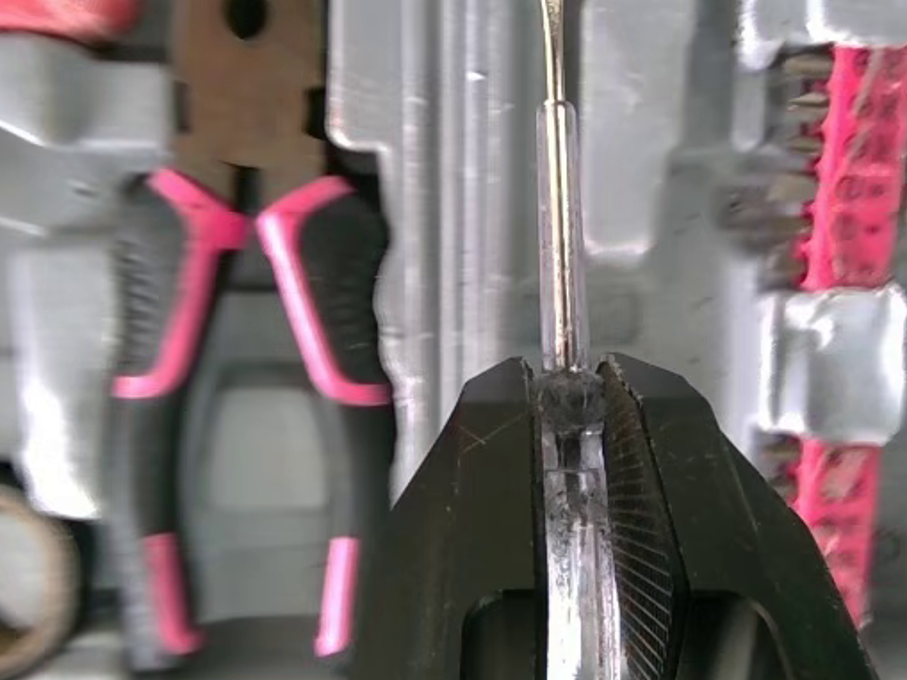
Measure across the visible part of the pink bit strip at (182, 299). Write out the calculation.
Actual span ≈ 3.9 cm
Opposite edges: (166, 393), (202, 188)
Span in pixels = √((202 − 166)² + (393 − 188)²) = 208 px
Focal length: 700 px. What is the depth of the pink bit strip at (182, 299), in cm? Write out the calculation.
Distance from the camera = focal length × actual span / span in pixels = 700 × 3.9 / 208 = 13.1 cm
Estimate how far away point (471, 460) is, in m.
0.07
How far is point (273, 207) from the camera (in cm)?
12.5
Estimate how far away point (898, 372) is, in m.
0.14
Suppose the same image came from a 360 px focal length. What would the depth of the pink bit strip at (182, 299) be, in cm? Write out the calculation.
Distance from the camera = focal length × actual span / span in pixels = 360 × 3.9 / 208 = 6.8 cm
